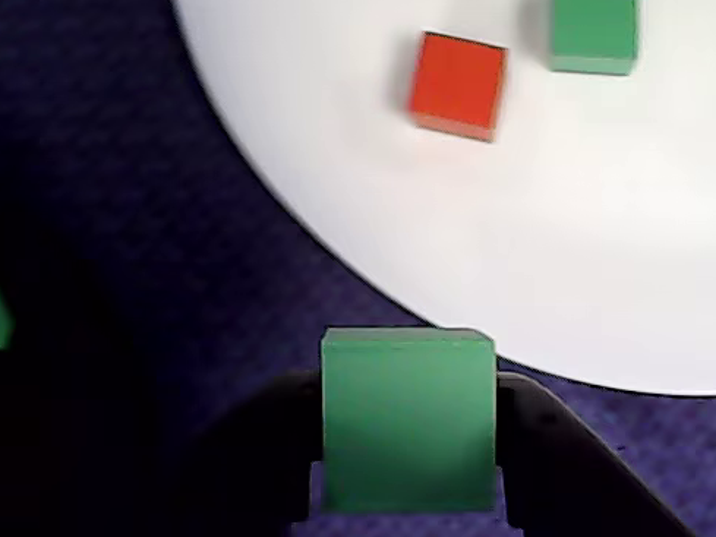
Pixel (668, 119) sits 0.22 m from the camera.
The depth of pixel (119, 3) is 0.23 m.
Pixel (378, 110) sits 0.23 m from the camera.
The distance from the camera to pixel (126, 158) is 0.24 m.
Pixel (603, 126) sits 0.23 m from the camera.
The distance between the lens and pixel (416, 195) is 0.23 m.
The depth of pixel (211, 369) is 0.24 m.
